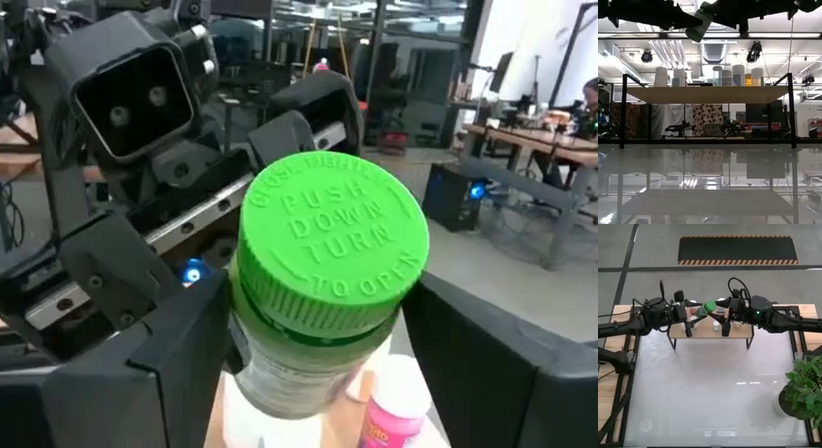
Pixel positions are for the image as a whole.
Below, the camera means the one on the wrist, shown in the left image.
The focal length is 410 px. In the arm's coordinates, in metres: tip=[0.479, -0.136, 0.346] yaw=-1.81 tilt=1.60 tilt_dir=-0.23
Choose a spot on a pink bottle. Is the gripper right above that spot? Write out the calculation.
Pink bottle: at (398, 401)
Where the gripper would land: (327, 292)
Gap right in the picture ≈ 0.071 m
Gap up in the picture ≈ 0.105 m, after correcting for the viewing angle (in raw pixels, the point is below the landing spot)
Picture right, in the arm's axes = (cos(yaw), sin(yaw)) = (cos(-1.81), sin(-1.81)) = (-0.237, -0.972)
Picture up, in the arm's axes = (-sin(yaw), cos(yaw)) = (0.972, -0.237)
Move = gap right × picture right + gap up × picture up = 0.071 × (-0.237, -0.972) + 0.105 × (0.972, -0.237) = (0.085, -0.094) m
Goal = tip + move = (0.479, -0.136) + (0.085, -0.094) = (0.564, -0.230) m
Distance to move = √(0.085² + (-0.094)²) = 0.127 m
Lined up (within 0.02 m)? 0.127 ≥ 0.02, so no
